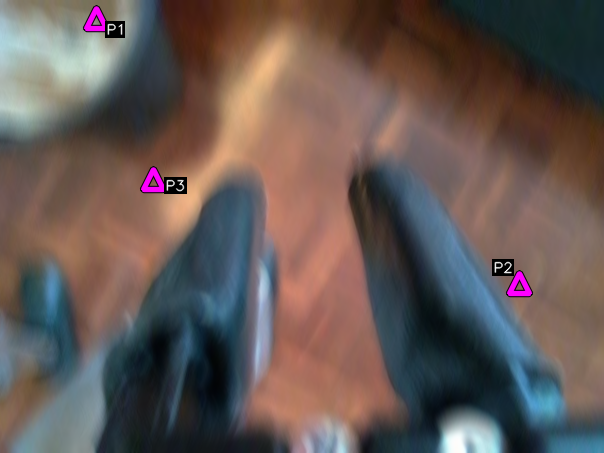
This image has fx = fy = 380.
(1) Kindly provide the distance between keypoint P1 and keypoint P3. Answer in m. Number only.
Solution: 0.252
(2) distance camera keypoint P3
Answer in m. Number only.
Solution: 0.641
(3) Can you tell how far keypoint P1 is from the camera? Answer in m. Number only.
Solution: 0.460
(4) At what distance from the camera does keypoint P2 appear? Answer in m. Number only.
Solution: 0.724
